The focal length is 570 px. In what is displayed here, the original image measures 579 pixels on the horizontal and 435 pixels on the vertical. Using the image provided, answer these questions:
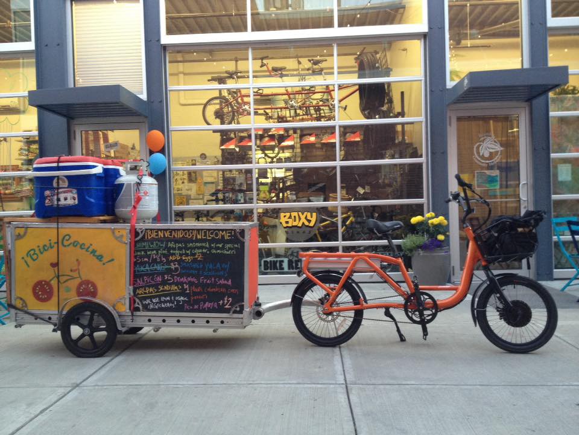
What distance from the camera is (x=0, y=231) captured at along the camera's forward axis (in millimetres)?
9141

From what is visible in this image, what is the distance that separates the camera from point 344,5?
29.6ft

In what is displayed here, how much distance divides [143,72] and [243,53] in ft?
5.33

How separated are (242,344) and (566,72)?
5.39 m

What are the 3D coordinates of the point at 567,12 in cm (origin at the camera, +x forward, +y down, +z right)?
(885, -319, 433)

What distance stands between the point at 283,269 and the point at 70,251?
426 cm

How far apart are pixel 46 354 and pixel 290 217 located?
14.7ft

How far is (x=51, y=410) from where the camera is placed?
414cm

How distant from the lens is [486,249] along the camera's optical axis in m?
5.27

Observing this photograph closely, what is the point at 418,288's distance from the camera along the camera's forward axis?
17.7ft

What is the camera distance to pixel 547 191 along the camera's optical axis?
28.5 feet

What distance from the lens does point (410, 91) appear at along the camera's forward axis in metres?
9.02

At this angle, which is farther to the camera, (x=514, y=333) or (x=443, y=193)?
(x=443, y=193)

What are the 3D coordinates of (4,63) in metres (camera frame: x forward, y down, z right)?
(9.30, -2.52, -4.67)

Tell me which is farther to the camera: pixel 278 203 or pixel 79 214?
pixel 278 203

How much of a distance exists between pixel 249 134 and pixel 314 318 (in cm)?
433

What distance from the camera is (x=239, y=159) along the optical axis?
30.0ft

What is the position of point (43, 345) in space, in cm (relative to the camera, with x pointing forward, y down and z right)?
(595, 134, -258)

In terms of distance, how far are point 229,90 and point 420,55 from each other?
309 centimetres

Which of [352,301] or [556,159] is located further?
[556,159]

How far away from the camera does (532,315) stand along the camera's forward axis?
5.11 m
